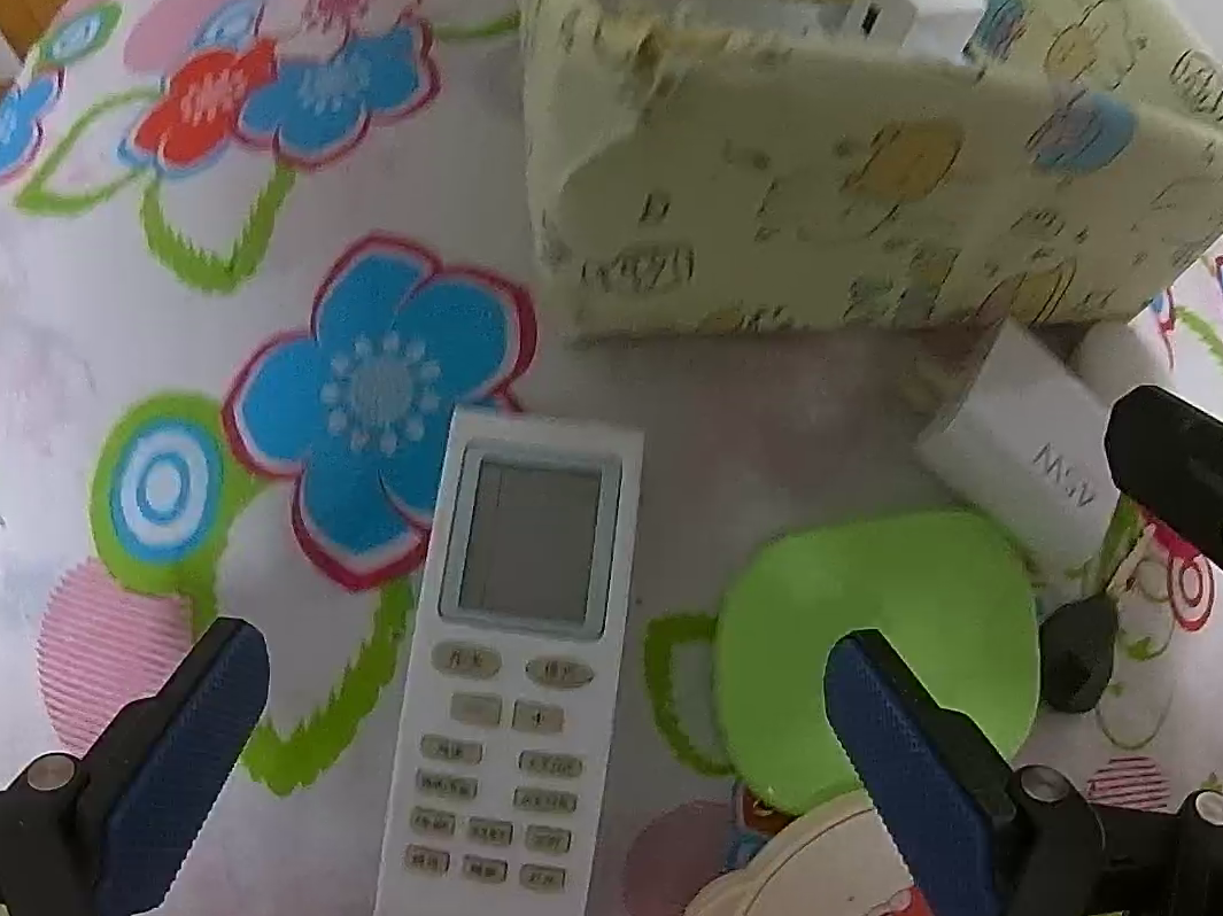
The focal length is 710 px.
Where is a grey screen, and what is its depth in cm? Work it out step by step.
Location: (532, 543)
Edges: (522, 620), (540, 468)
Span in the image = √((540 − 522)² + (620 − 468)²) = 153 px
True span ≈ 3.3 cm
Distance = focal length × true span ÷ span in the image = 710 × 3.3 ÷ 153 = 15.3 cm
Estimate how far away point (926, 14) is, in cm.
18.0
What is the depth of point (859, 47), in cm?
9.1
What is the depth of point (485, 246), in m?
0.196
